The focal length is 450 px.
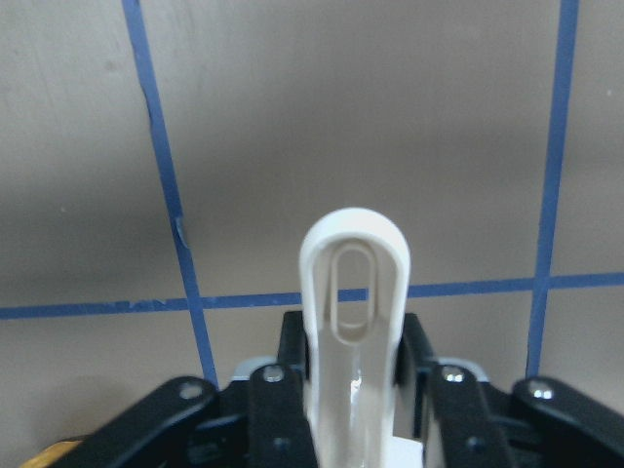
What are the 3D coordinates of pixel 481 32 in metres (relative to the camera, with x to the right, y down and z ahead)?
(0.092, -0.111, 0.250)

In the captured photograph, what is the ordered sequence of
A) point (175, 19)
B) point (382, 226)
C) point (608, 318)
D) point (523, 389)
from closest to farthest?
point (523, 389), point (382, 226), point (175, 19), point (608, 318)

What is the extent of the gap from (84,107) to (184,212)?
0.086 m

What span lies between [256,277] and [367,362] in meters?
0.164

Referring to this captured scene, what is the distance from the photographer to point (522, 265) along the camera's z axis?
11.59 inches

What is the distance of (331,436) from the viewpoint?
0.532 feet

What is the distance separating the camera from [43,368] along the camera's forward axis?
339mm

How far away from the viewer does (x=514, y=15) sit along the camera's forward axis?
24.6cm

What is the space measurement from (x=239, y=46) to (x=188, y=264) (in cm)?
14.3

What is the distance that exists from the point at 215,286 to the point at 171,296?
0.033 meters

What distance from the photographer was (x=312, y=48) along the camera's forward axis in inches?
10.11

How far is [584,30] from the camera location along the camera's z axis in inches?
9.74

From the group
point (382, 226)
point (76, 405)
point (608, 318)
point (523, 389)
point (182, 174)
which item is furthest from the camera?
point (76, 405)

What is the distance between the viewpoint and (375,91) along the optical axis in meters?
0.263

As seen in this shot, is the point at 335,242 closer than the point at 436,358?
No

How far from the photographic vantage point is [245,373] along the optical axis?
113 mm

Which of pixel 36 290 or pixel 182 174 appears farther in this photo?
pixel 36 290

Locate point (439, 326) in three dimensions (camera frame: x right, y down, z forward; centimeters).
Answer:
(8.5, 6.5, 31.2)

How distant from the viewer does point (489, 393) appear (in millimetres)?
106

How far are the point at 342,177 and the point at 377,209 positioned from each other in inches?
1.19

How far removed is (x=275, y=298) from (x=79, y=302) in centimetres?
13.9

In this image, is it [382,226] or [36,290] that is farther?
[36,290]

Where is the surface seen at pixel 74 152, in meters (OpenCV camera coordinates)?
(-0.152, -0.050, 0.283)
